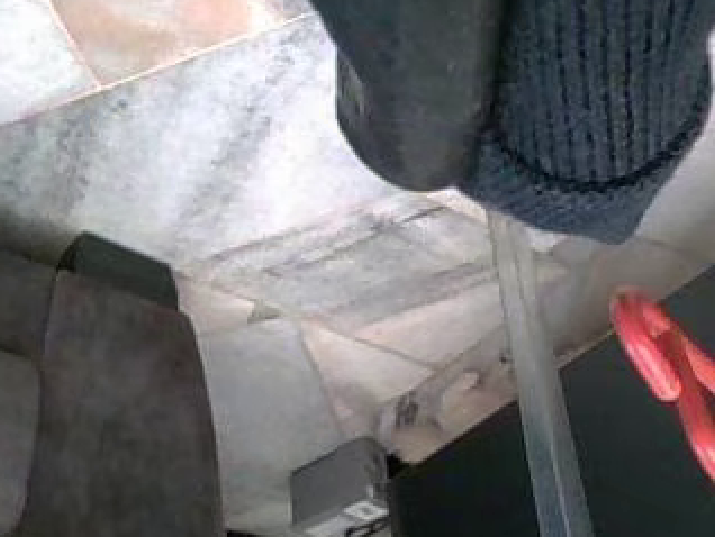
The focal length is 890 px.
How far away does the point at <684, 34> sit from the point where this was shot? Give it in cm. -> 6.6 cm
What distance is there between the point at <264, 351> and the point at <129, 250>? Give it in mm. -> 271 mm
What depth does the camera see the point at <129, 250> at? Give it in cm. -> 108.5 cm
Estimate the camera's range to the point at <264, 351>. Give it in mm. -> 1277 mm
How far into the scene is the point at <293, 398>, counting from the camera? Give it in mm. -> 1374 mm
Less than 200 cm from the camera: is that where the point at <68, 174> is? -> Yep
